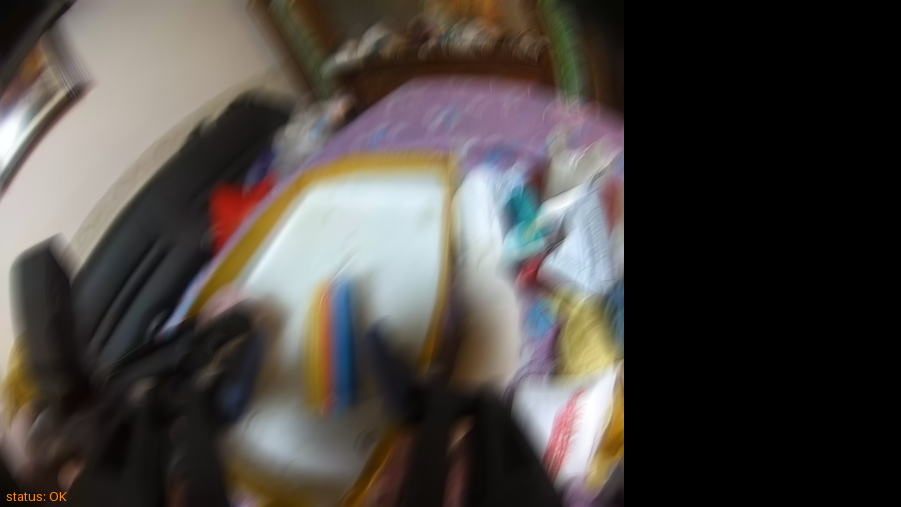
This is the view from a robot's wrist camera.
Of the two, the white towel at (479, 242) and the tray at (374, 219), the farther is the tray.
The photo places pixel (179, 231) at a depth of 909 mm.
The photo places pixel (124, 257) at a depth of 824 mm.
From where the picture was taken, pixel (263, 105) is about 1066 mm away.
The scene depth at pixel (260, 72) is 1167 mm.
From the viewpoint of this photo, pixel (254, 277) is 260 mm away.
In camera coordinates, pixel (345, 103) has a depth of 930 mm.
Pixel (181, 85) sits 888 mm from the camera.
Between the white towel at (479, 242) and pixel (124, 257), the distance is 1176 mm.
